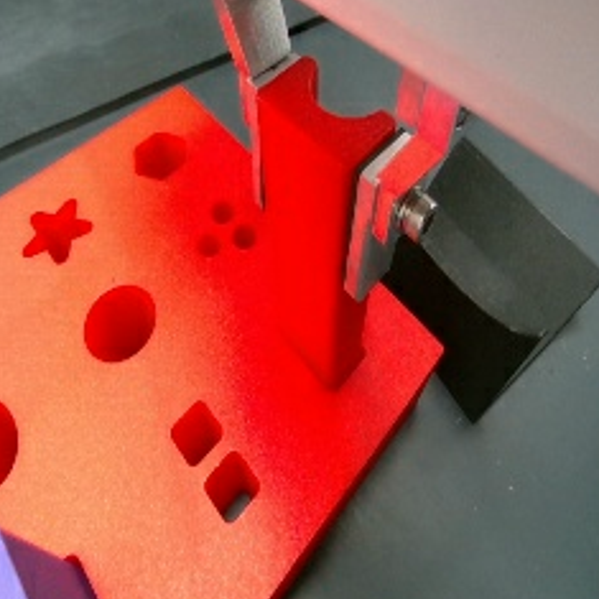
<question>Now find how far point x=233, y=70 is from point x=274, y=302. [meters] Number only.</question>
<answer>0.245</answer>
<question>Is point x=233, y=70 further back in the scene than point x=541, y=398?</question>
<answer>Yes</answer>
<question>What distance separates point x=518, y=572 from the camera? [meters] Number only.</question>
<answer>0.203</answer>
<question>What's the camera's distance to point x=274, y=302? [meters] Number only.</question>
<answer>0.213</answer>
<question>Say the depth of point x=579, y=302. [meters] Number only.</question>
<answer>0.252</answer>
